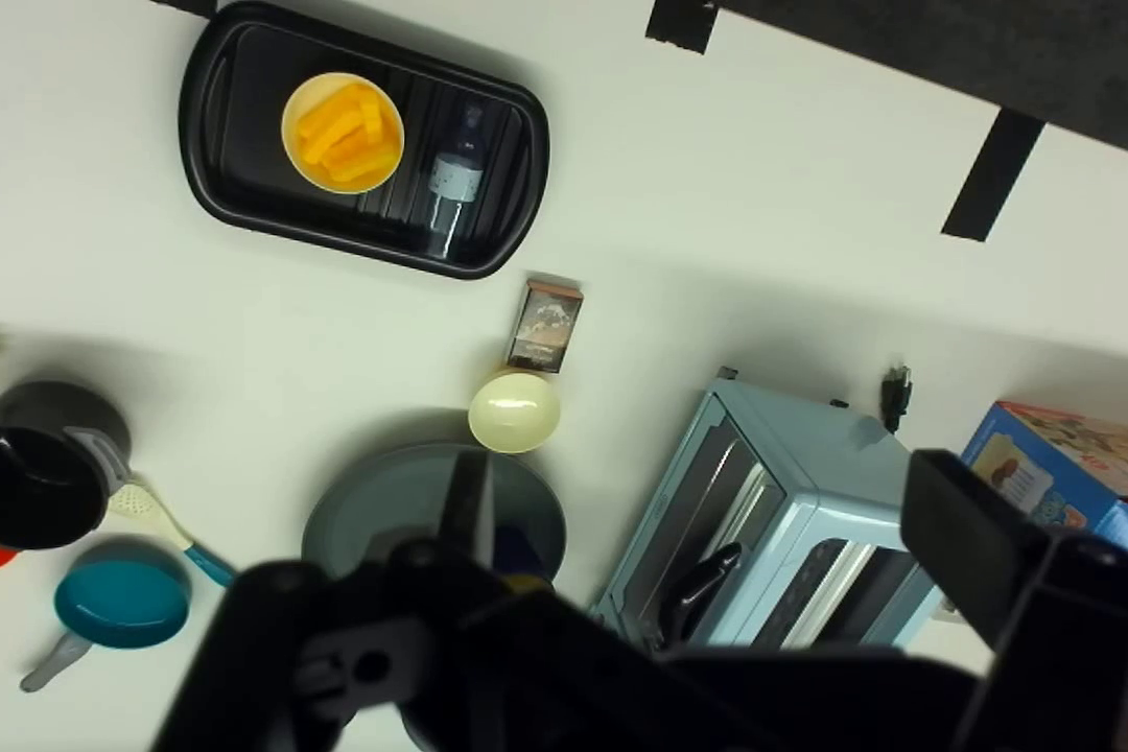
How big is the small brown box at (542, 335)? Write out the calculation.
Actual span ~ 8.0 cm
Edge pixels: (533, 370), (557, 284)
Span in pixels = sqrt((557 - 533)**2 + (370 - 284)**2) = 89 px
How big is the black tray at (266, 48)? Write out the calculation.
Actual span ~ 25.5 cm
Edge pixels: (182, 91), (537, 208)
Span in pixels = sqrt((537 - 182)**2 + (208 - 91)**2) = 374 px
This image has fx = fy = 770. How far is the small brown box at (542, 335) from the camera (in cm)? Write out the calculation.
Distance = focal length * actual span / span in pixels = 770 * 8.0 / 89 = 69.2 cm
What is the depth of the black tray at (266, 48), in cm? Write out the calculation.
Distance = focal length * actual span / span in pixels = 770 * 25.5 / 374 = 52.5 cm
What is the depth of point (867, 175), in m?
0.65
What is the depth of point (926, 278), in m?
0.72
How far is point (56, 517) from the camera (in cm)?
62.1
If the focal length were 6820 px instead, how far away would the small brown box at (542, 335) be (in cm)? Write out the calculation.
Distance = focal length * actual span / span in pixels = 6820 * 8.0 / 89 = 613.0 cm
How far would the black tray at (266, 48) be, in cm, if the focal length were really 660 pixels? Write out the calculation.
Distance = focal length * actual span / span in pixels = 660 * 25.5 / 374 = 45.0 cm
